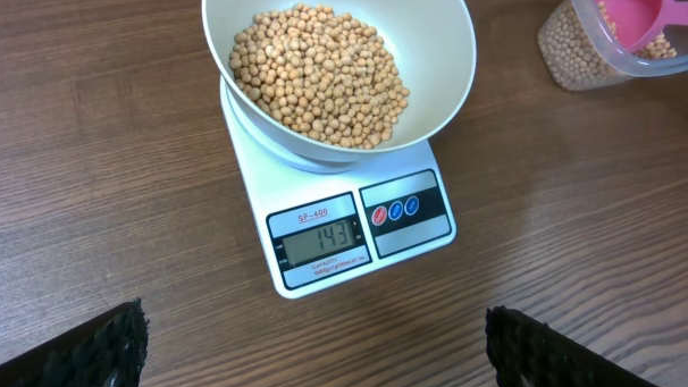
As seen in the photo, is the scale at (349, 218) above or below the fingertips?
Above.
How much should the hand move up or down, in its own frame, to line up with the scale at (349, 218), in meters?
0.064 metres down.
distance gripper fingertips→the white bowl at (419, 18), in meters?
0.246 metres.
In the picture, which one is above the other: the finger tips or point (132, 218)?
Point (132, 218).
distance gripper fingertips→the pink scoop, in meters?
0.404 metres.
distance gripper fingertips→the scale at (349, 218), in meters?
0.181 metres.
